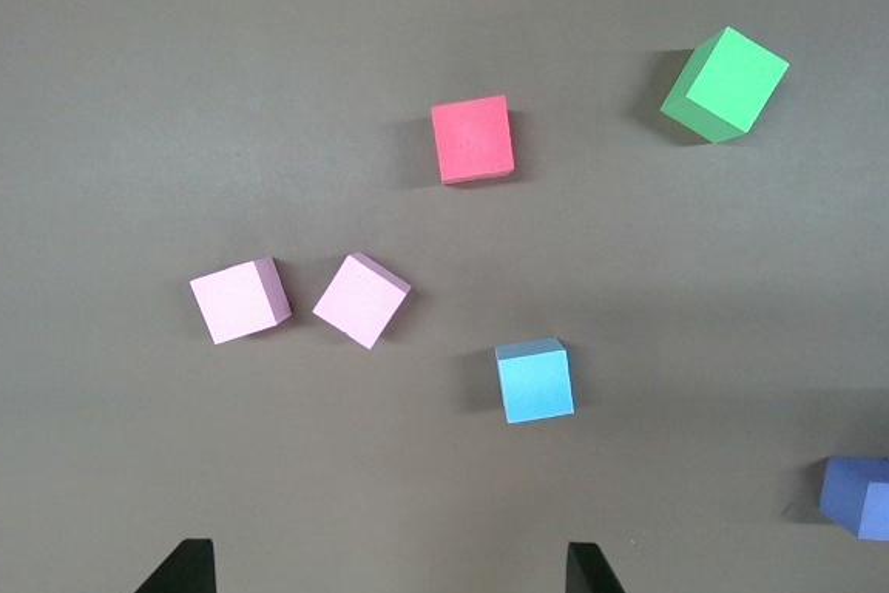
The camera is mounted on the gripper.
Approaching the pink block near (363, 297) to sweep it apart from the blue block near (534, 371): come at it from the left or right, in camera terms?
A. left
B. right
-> B
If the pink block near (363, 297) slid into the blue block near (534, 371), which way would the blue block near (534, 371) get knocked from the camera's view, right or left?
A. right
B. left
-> A
